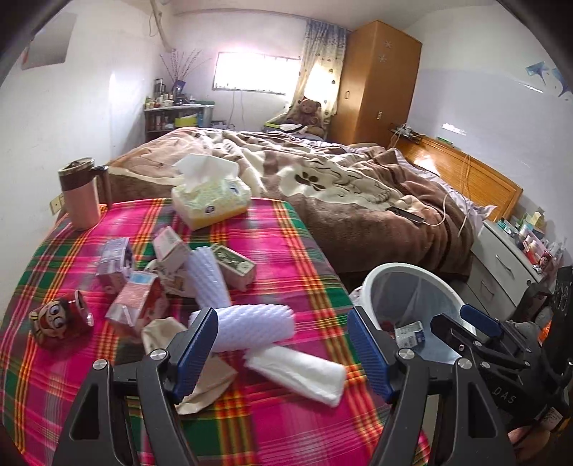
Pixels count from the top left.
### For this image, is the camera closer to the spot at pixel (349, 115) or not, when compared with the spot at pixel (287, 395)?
no

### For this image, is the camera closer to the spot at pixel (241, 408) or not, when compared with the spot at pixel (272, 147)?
yes

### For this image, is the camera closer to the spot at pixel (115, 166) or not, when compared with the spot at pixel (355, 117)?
yes

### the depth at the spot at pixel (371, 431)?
15.3 centimeters

